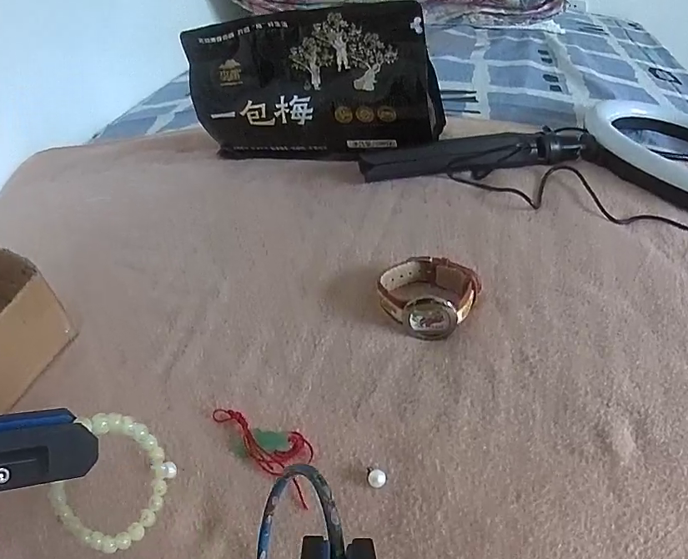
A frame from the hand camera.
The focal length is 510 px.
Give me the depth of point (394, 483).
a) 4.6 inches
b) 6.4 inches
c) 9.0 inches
c) 9.0 inches
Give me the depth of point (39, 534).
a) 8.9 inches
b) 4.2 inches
a) 8.9 inches
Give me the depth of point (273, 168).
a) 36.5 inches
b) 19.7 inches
b) 19.7 inches
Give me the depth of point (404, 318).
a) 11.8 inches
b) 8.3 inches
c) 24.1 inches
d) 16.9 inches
a) 11.8 inches
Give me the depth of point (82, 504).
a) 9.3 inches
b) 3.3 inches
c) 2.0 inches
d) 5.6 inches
a) 9.3 inches
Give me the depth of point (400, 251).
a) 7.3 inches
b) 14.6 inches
b) 14.6 inches
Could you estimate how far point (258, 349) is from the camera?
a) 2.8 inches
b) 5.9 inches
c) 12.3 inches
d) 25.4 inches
c) 12.3 inches
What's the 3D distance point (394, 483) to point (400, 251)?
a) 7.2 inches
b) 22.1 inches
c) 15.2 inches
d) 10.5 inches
a) 7.2 inches
